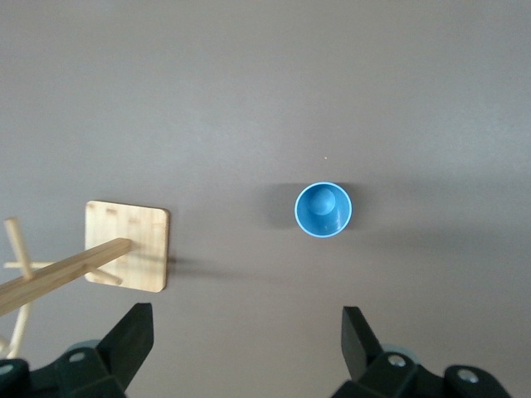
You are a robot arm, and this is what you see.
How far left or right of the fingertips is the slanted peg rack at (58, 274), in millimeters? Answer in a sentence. In the left-right direction, the slanted peg rack at (58, 274) is displaced from the claw by 267 mm left.
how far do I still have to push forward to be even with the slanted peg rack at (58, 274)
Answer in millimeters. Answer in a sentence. Looking down the gripper's axis, the fingertips are behind the slanted peg rack at (58, 274) by 253 mm.
